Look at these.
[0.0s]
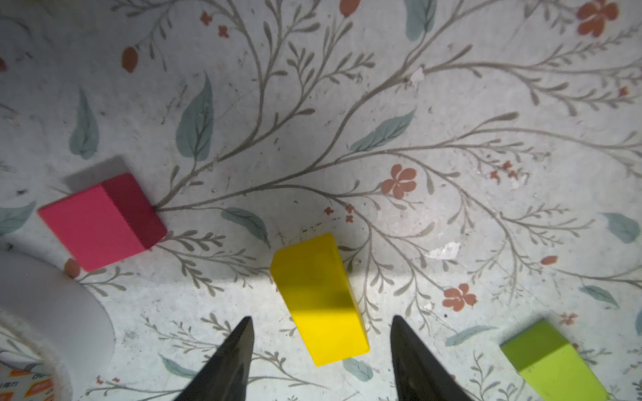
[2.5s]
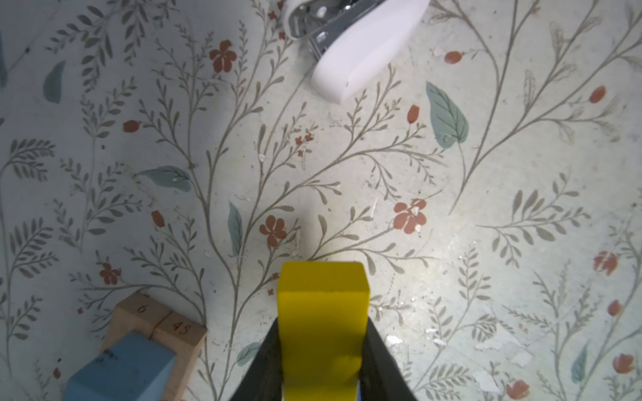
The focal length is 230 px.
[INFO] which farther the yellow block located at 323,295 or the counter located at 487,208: The counter
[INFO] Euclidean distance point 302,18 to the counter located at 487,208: 12.6 centimeters
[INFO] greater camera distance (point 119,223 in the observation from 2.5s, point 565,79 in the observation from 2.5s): Point 119,223 in the observation from 2.5s
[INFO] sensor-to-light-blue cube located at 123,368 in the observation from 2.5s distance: 10.8 centimeters
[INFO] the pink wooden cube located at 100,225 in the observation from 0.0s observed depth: 9.0 centimeters
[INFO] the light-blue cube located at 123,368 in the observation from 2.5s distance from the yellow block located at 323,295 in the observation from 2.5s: 11.1 centimeters
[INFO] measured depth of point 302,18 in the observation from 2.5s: 9.9 centimeters
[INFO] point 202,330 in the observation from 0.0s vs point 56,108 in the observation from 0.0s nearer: Point 56,108 in the observation from 0.0s
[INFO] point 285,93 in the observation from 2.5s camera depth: 11.9 centimeters
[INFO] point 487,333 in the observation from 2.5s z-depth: 12.8 centimeters
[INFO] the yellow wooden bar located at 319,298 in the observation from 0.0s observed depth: 9.4 centimeters
